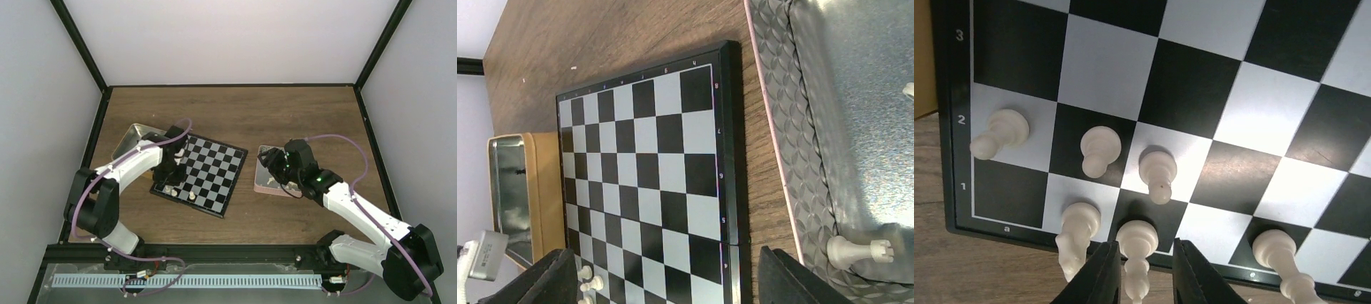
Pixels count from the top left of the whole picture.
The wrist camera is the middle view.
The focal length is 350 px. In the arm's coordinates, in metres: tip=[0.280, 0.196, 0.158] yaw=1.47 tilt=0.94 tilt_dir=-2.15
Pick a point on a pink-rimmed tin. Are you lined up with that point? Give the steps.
Pink-rimmed tin: pixel (775, 110)
Going straight down, the gripper lands at: (868, 201)
Gap right in the image ≈ -0.031 m
Gap up in the image ≈ 0.048 m
Image right, in the arm's axes = (cos(yaw), sin(yaw)) = (cos(1.47), sin(1.47)) = (0.101, 0.995)
Image up, in the arm's axes = (-sin(yaw), cos(yaw)) = (-0.995, 0.101)
Move = gap right × image right + gap up × image up = -0.031 × (0.101, 0.995) + 0.048 × (-0.995, 0.101) = (-0.051, -0.026) m
Target = tip + move = (0.280, 0.196) + (-0.051, -0.026) = (0.229, 0.170) m
Length of the move = √((-0.051)² + (-0.026)²) = 0.057 m
Lined up (within 0.02 m)? 0.057 ≥ 0.02, so no
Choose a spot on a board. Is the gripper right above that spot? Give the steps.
Board: pixel (645, 163)
Going straight down, the gripper lands at: (868, 201)
Gap right in the image ≈ -0.177 m
Gap up in the image ≈ 0.006 m
Image right, in the arm's axes = (cos(yaw), sin(yaw)) = (cos(1.47), sin(1.47)) = (0.101, 0.995)
Image up, in the arm's axes = (-sin(yaw), cos(yaw)) = (-0.995, 0.101)
Move = gap right × image right + gap up × image up = -0.177 × (0.101, 0.995) + 0.006 × (-0.995, 0.101) = (-0.024, -0.176) m
Target = tip + move = (0.280, 0.196) + (-0.024, -0.176) = (0.256, 0.020) m
Length of the move = √((-0.024)² + (-0.176)²) = 0.178 m
Lined up (within 0.02 m)? 0.178 ≥ 0.02, so no
